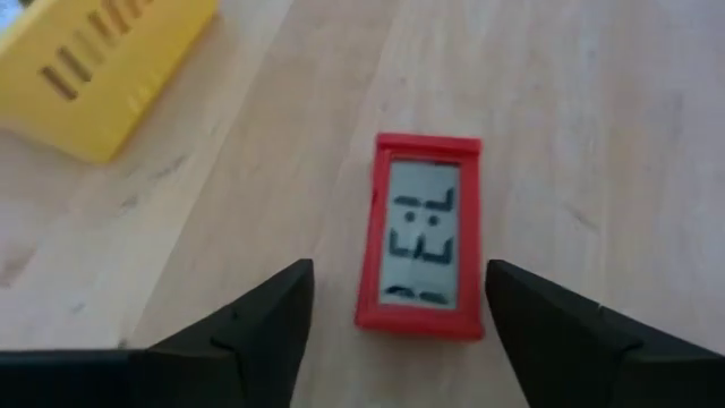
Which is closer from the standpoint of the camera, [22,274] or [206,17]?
[22,274]

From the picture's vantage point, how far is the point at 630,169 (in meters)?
0.13

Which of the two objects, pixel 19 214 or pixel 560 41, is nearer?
pixel 19 214

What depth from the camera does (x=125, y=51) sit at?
0.12m

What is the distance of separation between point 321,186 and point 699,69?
15.6 centimetres

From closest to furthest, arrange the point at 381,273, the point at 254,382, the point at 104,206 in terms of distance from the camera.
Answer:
the point at 254,382 → the point at 381,273 → the point at 104,206

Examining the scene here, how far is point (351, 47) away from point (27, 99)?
110mm

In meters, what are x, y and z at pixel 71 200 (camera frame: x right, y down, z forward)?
(-0.107, -0.003, 0.133)

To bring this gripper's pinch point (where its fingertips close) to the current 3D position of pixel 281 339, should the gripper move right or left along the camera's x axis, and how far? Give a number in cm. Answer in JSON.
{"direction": "left", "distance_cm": 2.8}

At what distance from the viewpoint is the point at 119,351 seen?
36 millimetres

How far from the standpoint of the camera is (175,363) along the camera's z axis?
4.3 centimetres

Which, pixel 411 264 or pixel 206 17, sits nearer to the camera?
pixel 411 264

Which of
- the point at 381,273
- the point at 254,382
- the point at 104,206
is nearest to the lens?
the point at 254,382

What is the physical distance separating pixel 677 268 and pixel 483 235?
0.06 m

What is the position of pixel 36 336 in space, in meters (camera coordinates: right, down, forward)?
(-0.104, 0.040, 0.115)

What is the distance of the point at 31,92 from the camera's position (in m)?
0.10

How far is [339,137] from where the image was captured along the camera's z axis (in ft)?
0.45

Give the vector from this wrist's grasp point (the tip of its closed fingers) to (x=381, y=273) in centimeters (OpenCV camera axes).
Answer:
(-0.6, 0.0, -0.5)

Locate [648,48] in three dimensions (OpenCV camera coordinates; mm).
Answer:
(116, -66, 149)

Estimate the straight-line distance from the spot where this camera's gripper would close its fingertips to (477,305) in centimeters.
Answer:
2.4

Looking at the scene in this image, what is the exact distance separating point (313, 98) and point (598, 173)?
10.9 cm

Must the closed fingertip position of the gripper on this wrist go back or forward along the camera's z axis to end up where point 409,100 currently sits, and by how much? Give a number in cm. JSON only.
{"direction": "forward", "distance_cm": 3.4}

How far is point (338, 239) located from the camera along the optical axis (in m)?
0.12

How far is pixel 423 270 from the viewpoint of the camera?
106 mm

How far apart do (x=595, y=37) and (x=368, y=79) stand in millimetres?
97

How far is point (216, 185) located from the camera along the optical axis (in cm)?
13.3

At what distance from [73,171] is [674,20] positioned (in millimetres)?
251
